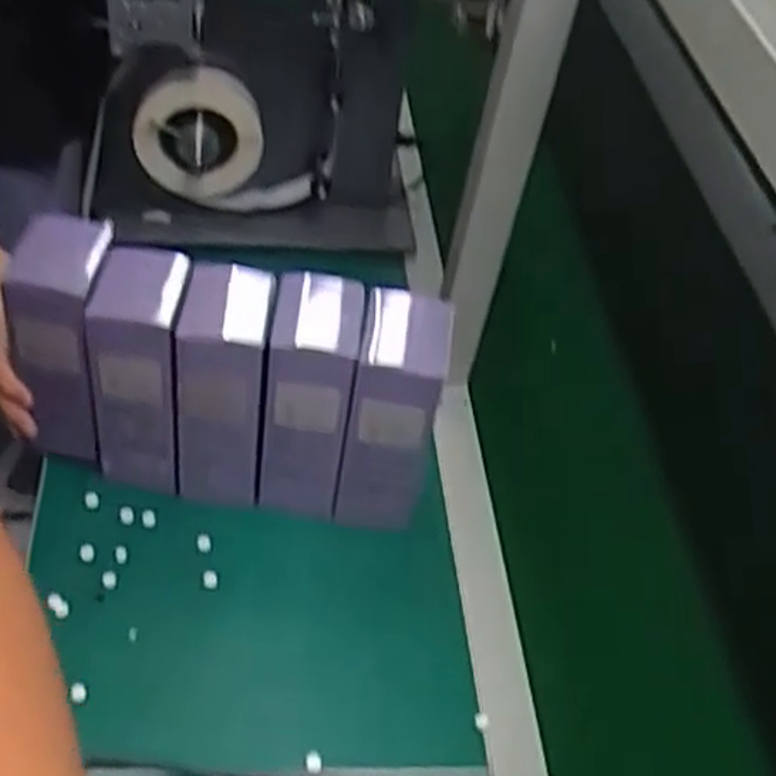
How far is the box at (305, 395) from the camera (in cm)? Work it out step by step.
Endpoints: (328, 275), (288, 512)
True span ≈ 19.2 cm
Span in pixels = √((328 - 288)² + (512 - 275)²) = 240 px
Focal length ≈ 1010 px
Distance = focal length × true span / span in pixels = 1010 × 19.2 / 240 = 80.8 cm
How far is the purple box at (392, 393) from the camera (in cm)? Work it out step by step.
Endpoints: (414, 292), (373, 528)
True span ≈ 19.3 cm
Span in pixels = √((414 - 373)² + (528 - 292)²) = 240 px
Distance = focal length × true span / span in pixels = 1010 × 19.3 / 240 = 81.2 cm
